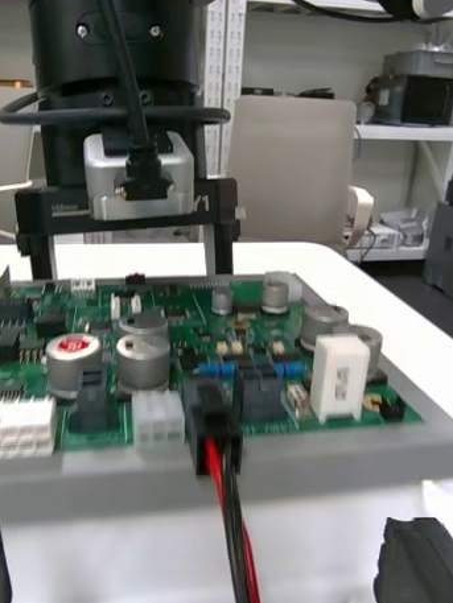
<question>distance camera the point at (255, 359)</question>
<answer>The distance between the lens and the point at (255, 359) is 20.1 centimeters.</answer>
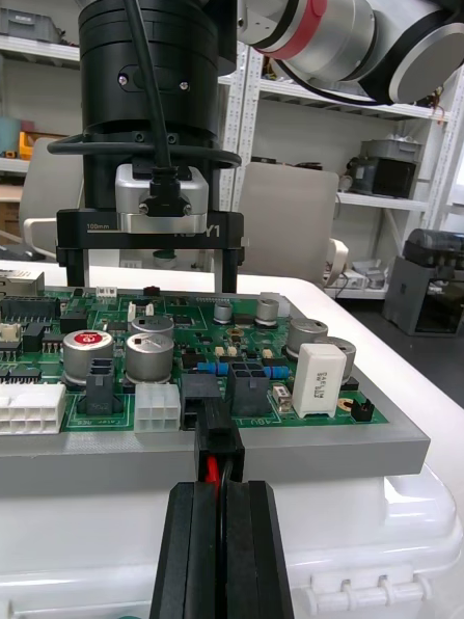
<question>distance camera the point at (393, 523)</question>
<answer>The distance between the lens and the point at (393, 523) is 15.4 centimeters.</answer>
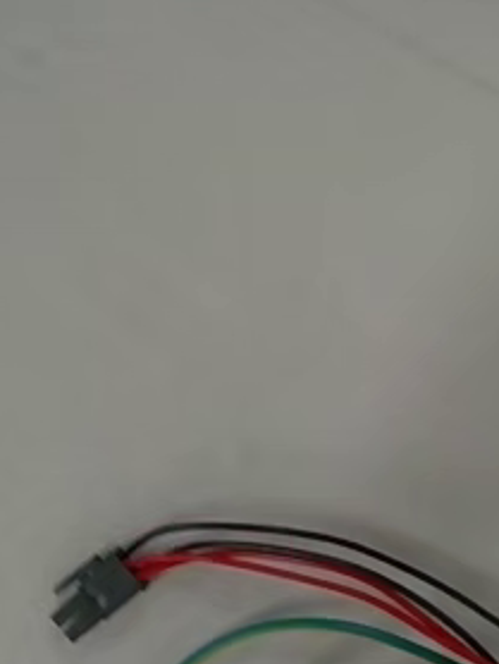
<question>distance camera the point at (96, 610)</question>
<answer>The distance between the lens and the point at (96, 610) is 25.4 centimeters.</answer>
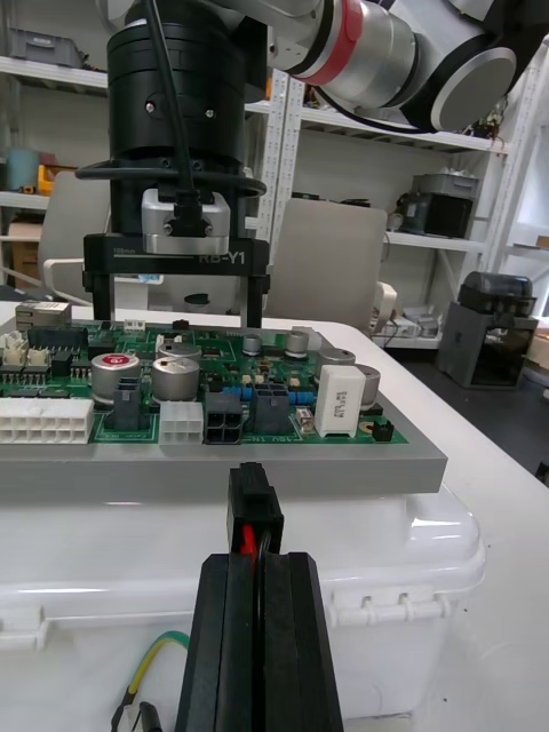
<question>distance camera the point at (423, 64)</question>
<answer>The distance between the lens and the point at (423, 64) is 38.1 centimeters.</answer>
